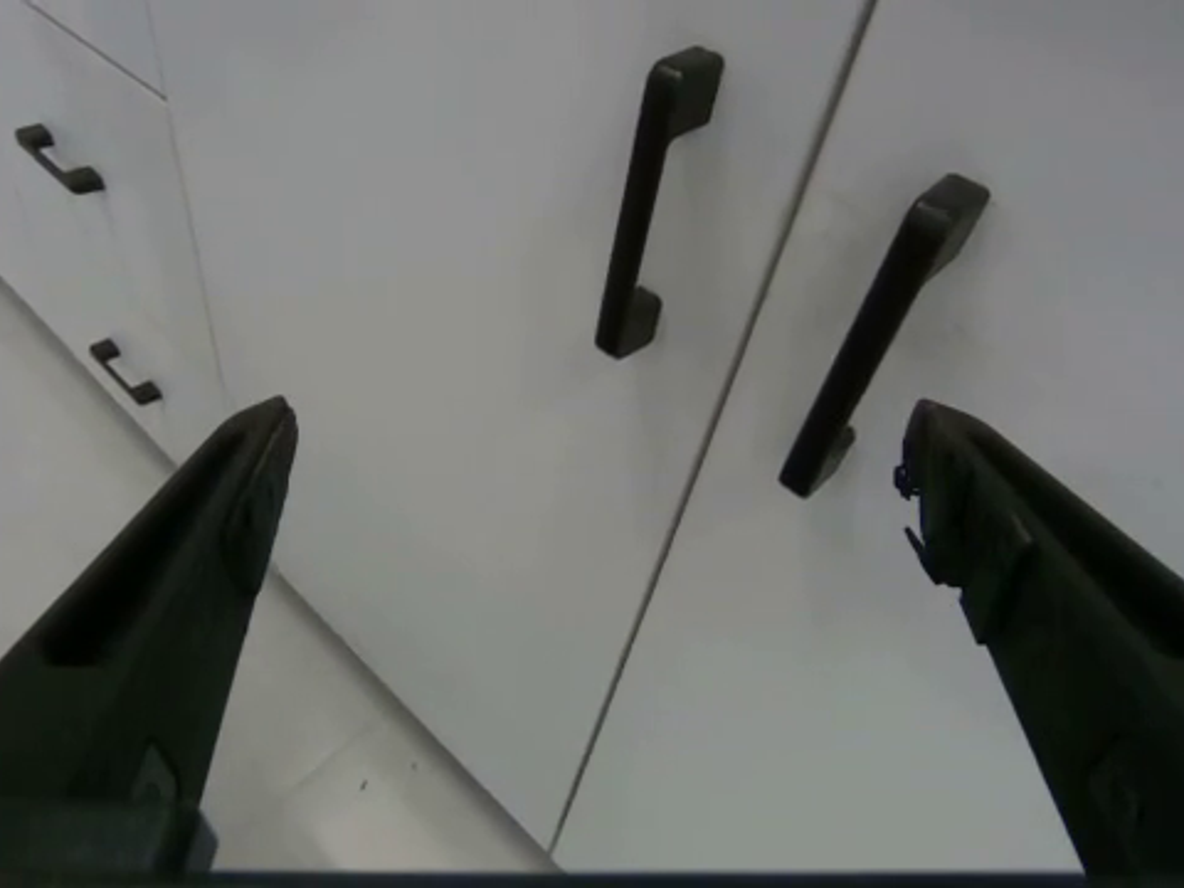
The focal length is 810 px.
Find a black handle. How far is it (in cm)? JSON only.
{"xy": [945, 210], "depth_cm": 15.7}
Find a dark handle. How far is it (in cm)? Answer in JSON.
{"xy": [146, 393], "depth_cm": 76.7}
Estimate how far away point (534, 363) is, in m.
0.322
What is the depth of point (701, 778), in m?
0.373
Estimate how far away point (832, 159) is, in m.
0.194
